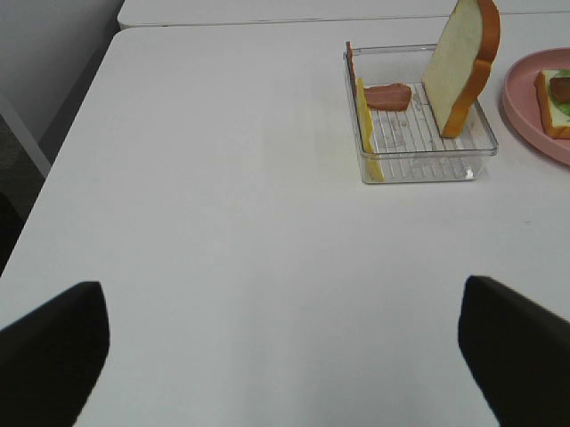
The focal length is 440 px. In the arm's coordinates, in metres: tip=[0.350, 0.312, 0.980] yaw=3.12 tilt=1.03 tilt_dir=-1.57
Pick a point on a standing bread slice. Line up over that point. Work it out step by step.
Standing bread slice: at (459, 62)
Going straight down, the gripper lands: below the picture
Offset right in the picture ≈ 0.184 m
Offset up in the picture ≈ 0.350 m
Picture right, in the arm's axes = (cos(yaw), sin(yaw)) = (cos(3.12), sin(3.12)) = (-1.000, 0.022)
Picture up, in the arm's axes = (-sin(yaw), cos(yaw)) = (-0.022, -1.000)
Move = offset right * picture right + offset up * picture up = 0.184 * (-1.000, 0.022) + 0.350 * (-0.022, -1.000) = (-0.192, -0.346) m
Goal = tip + move = (0.350, 0.312) + (-0.192, -0.346) = (0.158, -0.034) m
Distance to move = sqrt((-0.192)^2 + (-0.346)^2) = 0.396 m
Lined up before the move (within 0.02 m)? 0.396 >= 0.02, so no
